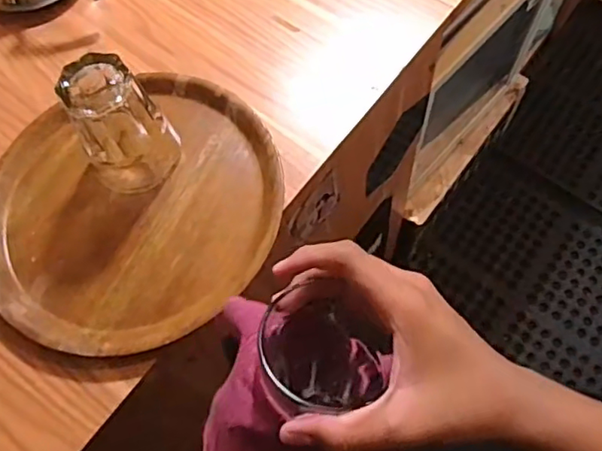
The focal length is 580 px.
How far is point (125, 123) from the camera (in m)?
0.52
